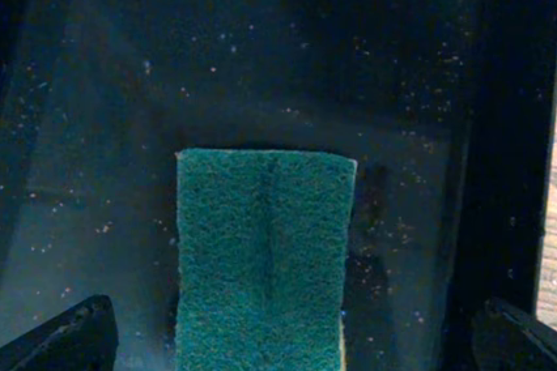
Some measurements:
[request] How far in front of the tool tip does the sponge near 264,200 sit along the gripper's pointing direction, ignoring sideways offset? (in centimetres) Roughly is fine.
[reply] 5 centimetres more.
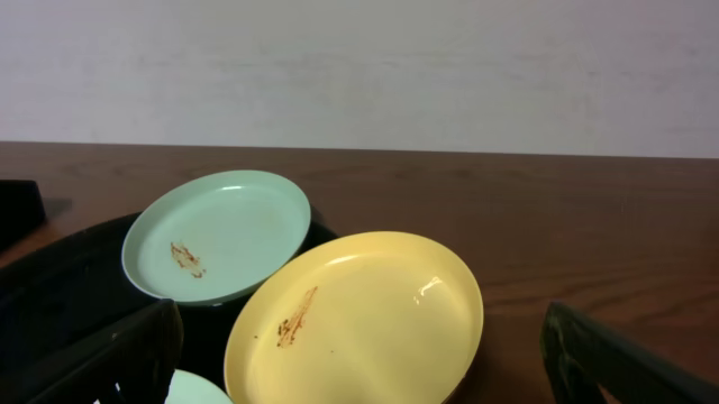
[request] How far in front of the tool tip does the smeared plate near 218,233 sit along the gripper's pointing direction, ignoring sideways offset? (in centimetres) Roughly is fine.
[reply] 28 centimetres more.
